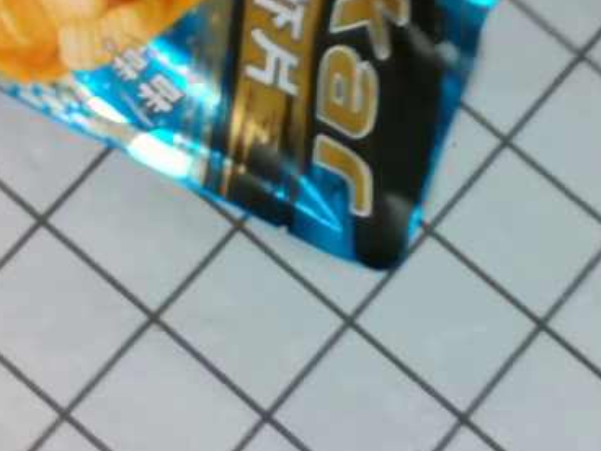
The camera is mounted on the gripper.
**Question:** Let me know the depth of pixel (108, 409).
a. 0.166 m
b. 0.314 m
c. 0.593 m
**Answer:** b.

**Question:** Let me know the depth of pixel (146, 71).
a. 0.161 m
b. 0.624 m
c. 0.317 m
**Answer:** c.

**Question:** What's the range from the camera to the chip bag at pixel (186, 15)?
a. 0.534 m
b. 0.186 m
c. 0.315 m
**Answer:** c.

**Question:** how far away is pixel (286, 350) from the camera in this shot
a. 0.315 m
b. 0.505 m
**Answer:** a.

